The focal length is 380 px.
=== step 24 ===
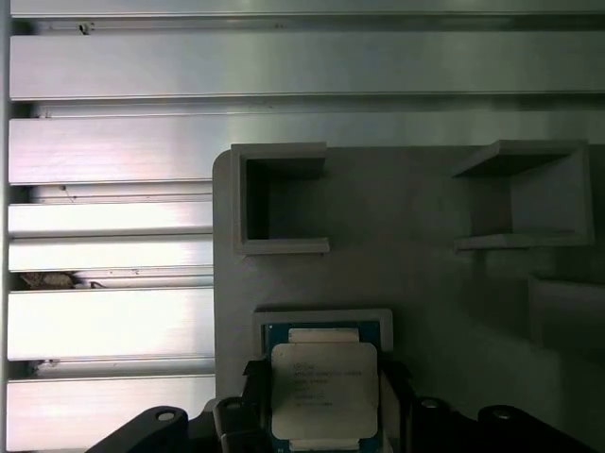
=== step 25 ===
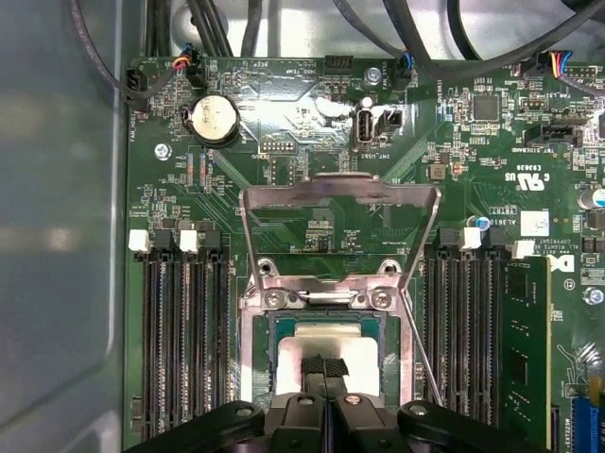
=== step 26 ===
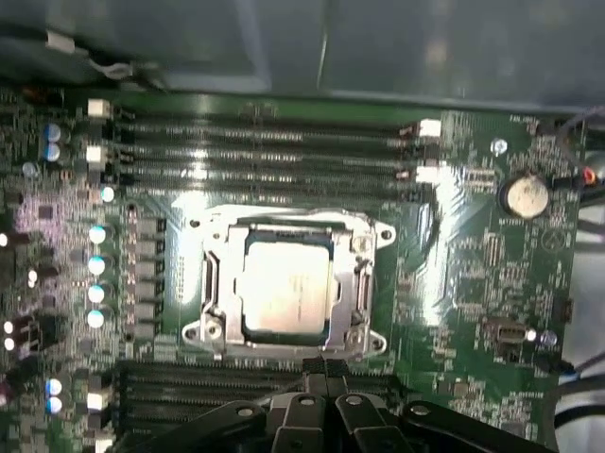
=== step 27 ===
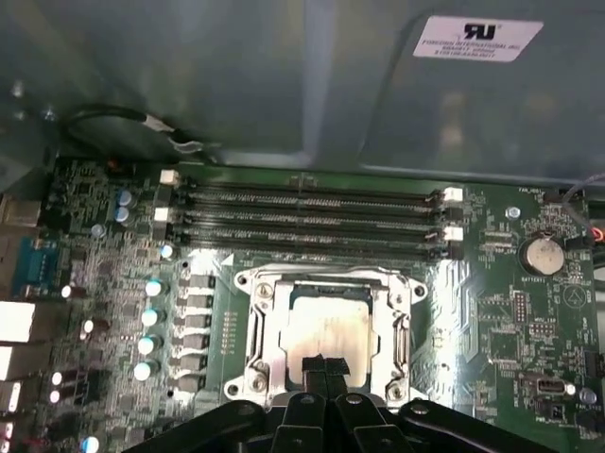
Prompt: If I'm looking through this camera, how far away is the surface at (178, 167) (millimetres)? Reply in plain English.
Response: The camera is 214 mm from the surface at (178, 167).

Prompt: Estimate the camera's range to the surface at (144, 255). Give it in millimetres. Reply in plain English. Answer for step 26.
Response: 185 mm.

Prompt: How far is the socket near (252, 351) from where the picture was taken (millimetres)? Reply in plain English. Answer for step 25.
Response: Around 165 mm.

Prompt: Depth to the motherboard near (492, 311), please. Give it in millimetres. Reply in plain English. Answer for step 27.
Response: Around 200 mm.

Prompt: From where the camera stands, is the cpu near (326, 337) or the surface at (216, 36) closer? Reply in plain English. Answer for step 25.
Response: Looks like the cpu near (326, 337).

